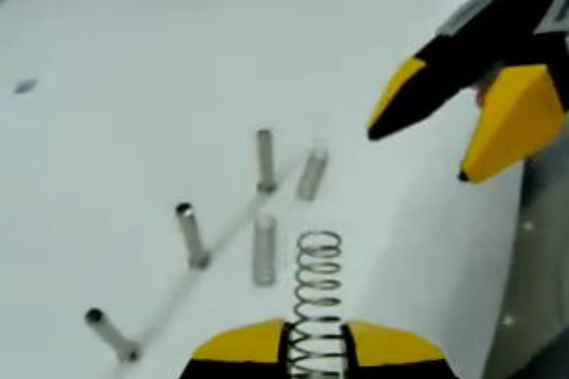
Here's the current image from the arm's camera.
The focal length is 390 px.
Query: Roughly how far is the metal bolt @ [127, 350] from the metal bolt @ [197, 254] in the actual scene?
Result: 0.083 m.
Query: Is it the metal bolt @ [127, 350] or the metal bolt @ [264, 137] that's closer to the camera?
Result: The metal bolt @ [127, 350].
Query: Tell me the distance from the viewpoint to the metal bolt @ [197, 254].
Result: 0.252 m.
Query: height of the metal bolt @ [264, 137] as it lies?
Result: 0.056 m.
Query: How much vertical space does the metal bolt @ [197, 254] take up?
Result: 0.058 m.
